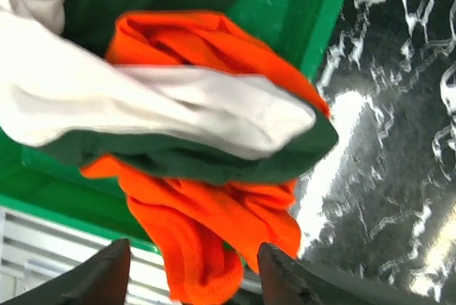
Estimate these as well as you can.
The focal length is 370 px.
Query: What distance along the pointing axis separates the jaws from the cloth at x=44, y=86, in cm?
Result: 10.7 centimeters
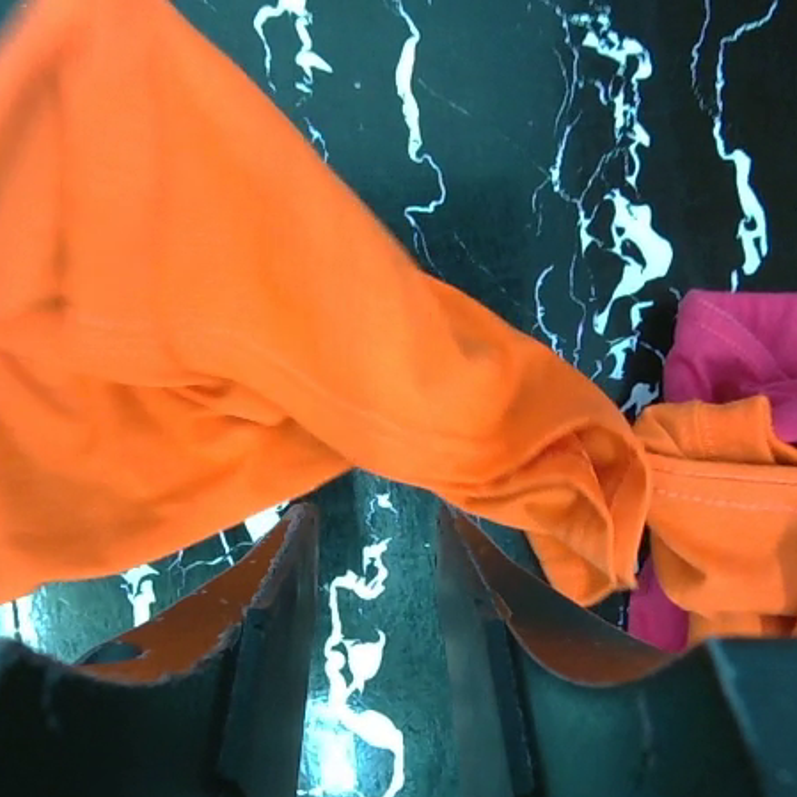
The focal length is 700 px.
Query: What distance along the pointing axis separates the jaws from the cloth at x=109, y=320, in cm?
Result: 9.5 centimeters
